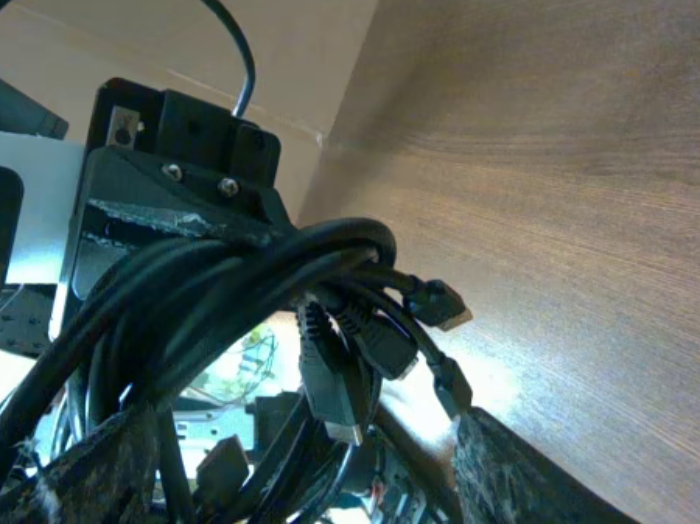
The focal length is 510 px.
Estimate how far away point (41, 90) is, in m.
0.856
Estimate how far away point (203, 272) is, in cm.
13.0
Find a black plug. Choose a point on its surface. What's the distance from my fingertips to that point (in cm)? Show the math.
Where the fingertips would meet: pixel (310, 428), depth ≈ 9.5 cm
Black plug: pixel (434, 303), depth ≈ 16.5 cm
Forward = object depth - fingertip depth = 16.5 - 9.5 = 7.0 cm
Right of the fingertips ≈ 4.1 cm
Down from the fingertips ≈ -1.5 cm
Straight-line distance = sqrt(forward^2 + right^2 + down^2) = sqrt(7.0^2 + 4.1^2 + (-1.5)^2) = 8.2 cm
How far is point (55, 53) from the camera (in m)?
0.852
